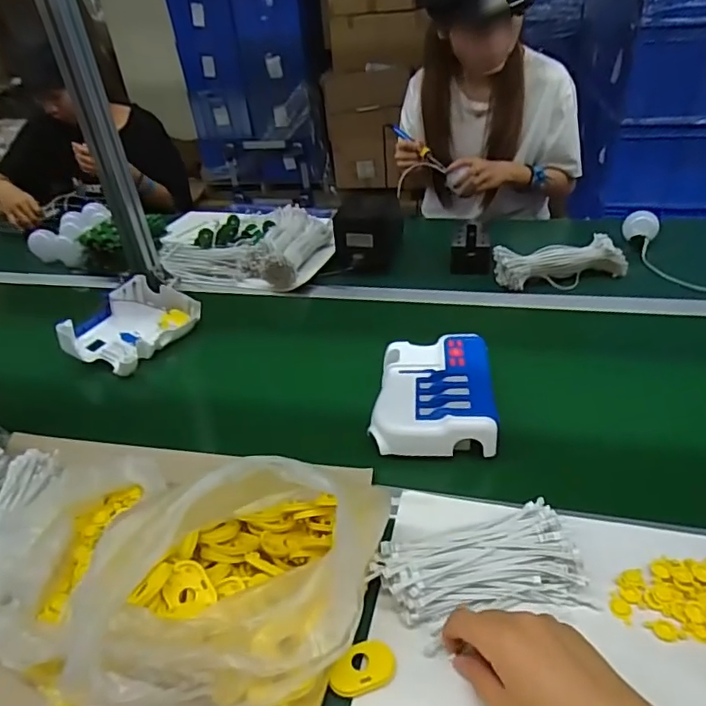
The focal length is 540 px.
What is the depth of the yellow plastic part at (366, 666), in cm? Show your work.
Endpoints: (330, 669), (395, 669)
True size ≈ 5.3 cm
Apparent size = 395 − 330 = 65 px
Distance from the camera = focal length × true size / apparent size = 540 × 5.3 / 65 = 44.0 cm
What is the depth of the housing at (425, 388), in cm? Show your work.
Endpoints: (370, 417), (498, 417)
True size ≈ 15.9 cm
Apparent size = 498 − 370 = 128 px
Distance from the camera = focal length × true size / apparent size = 540 × 15.9 / 128 = 67.1 cm
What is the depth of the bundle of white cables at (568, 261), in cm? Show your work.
Endpoints: (493, 273), (626, 257)
True size ≈ 23.2 cm
Apparent size = √((626 − 493)² + (273 − 257)²) = 134 px
Distance from the camera = focal length × true size / apparent size = 540 × 23.2 / 134 = 93.5 cm
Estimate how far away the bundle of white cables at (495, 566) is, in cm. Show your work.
Endpoints: (394, 602), (578, 549)
True size ≈ 17.2 cm
Apparent size = √((578 − 394)² + (602 − 549)²) = 191 px
Distance from the camera = focal length × true size / apparent size = 540 × 17.2 / 191 = 48.6 cm
